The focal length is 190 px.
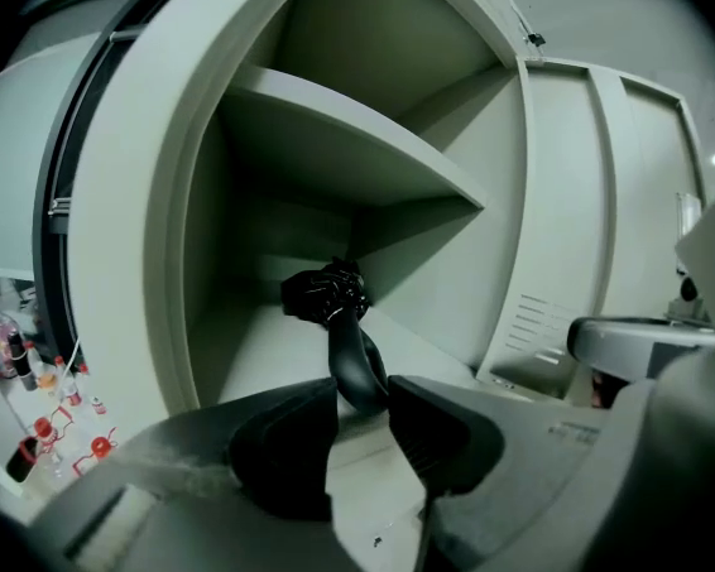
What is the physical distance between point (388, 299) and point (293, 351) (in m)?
0.21

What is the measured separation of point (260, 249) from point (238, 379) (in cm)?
32.0

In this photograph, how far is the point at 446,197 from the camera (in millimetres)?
239

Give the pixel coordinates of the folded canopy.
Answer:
[324,294]

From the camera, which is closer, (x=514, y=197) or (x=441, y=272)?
(x=514, y=197)

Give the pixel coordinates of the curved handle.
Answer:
(351,360)

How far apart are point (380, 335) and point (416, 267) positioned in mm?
117

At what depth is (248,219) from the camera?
348mm

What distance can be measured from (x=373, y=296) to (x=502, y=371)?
0.837 feet

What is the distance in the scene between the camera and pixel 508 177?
0.16 metres

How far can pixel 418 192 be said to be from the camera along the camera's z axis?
0.22m

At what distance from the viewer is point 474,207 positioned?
203 mm

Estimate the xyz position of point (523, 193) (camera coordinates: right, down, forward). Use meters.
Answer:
(0.175, -0.095, 0.150)

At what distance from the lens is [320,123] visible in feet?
0.33

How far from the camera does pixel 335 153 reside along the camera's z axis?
0.15 m

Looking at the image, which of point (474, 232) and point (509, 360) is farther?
point (474, 232)

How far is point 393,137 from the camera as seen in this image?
0.11 m

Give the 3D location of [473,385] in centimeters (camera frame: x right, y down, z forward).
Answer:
(11.8, 10.4, 16.8)

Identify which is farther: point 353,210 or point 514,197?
point 353,210
